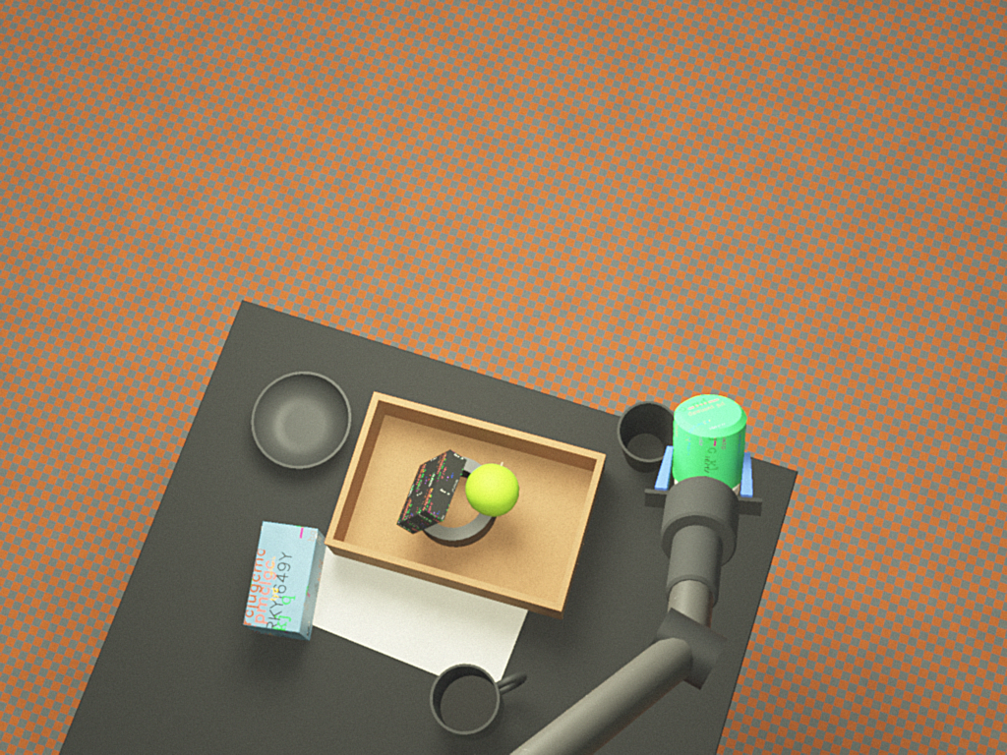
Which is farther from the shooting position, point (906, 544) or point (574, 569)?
point (906, 544)

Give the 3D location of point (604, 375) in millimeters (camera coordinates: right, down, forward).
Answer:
(172, -4, 2655)

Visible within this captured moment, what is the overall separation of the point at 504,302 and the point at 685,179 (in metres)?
0.392

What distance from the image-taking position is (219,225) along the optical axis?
2770 mm

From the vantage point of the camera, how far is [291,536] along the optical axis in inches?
74.76

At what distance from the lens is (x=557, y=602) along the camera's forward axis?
1.862 metres

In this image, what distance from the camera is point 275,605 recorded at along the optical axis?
187.5cm

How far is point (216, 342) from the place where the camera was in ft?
8.876

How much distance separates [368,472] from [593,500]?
0.970 feet

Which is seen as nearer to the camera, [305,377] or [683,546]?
[683,546]

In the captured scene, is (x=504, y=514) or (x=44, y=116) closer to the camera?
(x=504, y=514)

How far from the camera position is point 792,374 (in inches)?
103.91

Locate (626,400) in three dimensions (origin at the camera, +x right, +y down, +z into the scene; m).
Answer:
(0.209, 0.039, 2.640)

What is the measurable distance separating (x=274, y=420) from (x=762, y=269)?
3.404 feet

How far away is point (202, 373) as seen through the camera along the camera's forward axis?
269.0 cm

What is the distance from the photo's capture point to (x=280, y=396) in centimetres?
202.0

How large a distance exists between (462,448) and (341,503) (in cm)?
18.2
